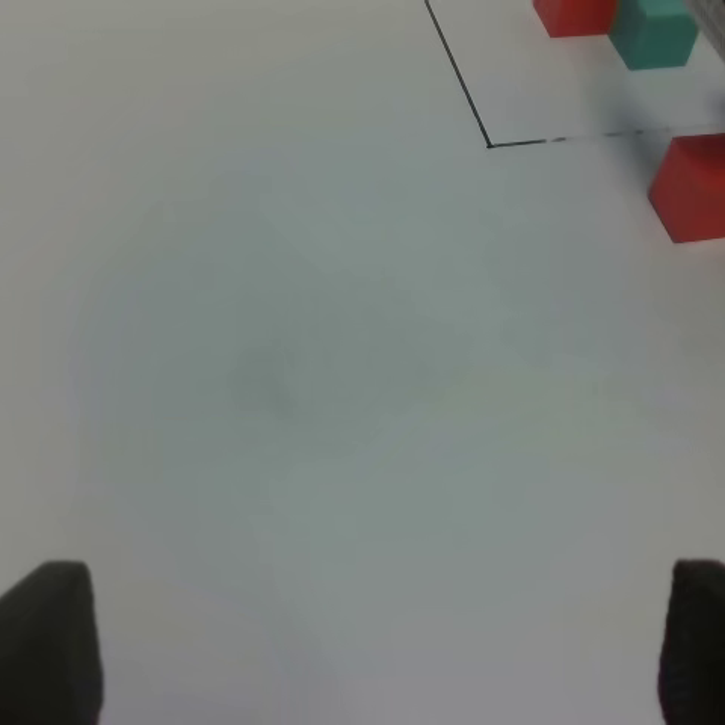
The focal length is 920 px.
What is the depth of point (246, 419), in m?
0.420
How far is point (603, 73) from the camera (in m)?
0.582
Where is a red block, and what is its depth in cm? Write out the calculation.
Location: (710, 188)
Edge pixels: (704, 136), (714, 237)
Size in pixels = √((714 − 704)² + (237 − 136)²) = 101 px
Actual size ≈ 5.3 cm
Distance = focal length × actual size ÷ size in pixels = 920 × 5.3 ÷ 101 = 48.3 cm
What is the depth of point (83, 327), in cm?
44.9
